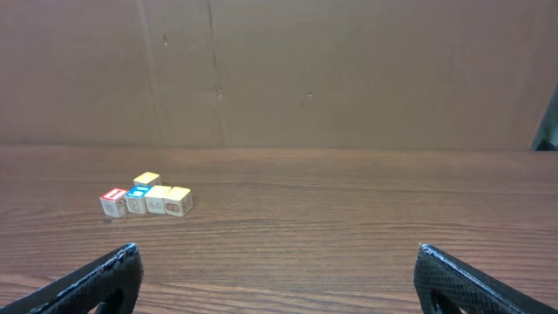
Looking down the gripper's axis, the fingertips are behind the red-and-white cube at column 113, row 201 by 27.3 cm.
Straight-line range from the fingertips to the pale yellow wooden cube at column 179, row 204: 34.8 cm.
With respect to the fingers, the red-and-white cube at column 113, row 201 is located on the left.
